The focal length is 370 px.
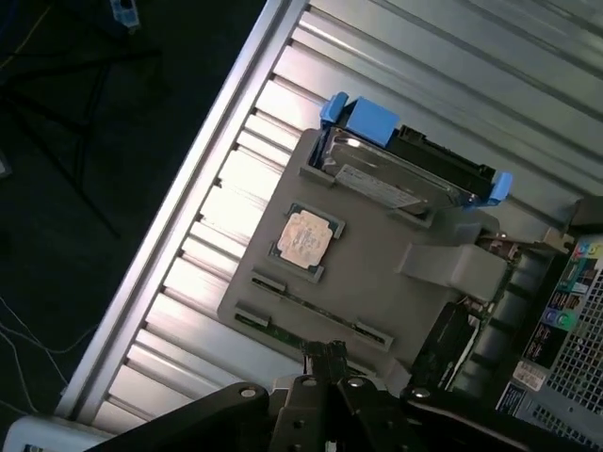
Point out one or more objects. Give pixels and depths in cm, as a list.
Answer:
- processor [305, 239]: 34.7 cm

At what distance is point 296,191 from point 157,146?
954mm

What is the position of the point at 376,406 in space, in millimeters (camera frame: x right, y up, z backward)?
(19, -43, -91)

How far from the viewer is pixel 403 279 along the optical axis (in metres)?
0.36

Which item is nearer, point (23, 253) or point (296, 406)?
point (296, 406)

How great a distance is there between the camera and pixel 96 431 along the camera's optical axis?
34.5 centimetres

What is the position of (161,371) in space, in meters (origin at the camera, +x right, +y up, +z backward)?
(-0.138, -0.140, -0.366)

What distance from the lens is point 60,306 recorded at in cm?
117.7

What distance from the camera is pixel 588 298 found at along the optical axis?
1.031ft

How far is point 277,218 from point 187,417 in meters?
0.28

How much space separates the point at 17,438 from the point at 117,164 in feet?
3.24

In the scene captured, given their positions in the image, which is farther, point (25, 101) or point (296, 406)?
point (25, 101)

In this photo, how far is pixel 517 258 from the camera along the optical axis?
0.28 metres

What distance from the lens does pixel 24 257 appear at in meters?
1.18

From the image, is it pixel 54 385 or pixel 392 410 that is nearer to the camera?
pixel 392 410

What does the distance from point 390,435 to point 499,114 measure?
386 millimetres

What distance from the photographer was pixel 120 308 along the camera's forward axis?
1.198ft

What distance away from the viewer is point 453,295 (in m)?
0.36
